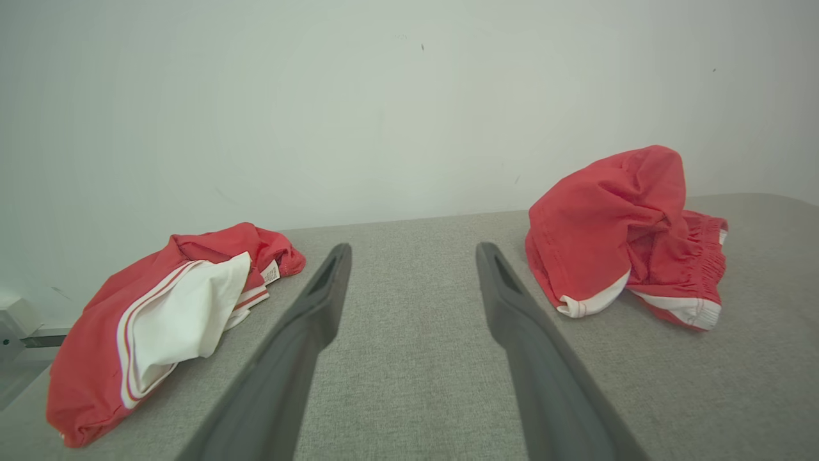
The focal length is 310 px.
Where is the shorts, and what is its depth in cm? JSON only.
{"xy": [623, 230], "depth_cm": 26.0}
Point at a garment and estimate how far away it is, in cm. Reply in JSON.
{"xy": [172, 313], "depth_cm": 24.5}
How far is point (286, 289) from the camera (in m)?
0.332
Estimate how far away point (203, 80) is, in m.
0.521
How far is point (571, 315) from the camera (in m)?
0.258
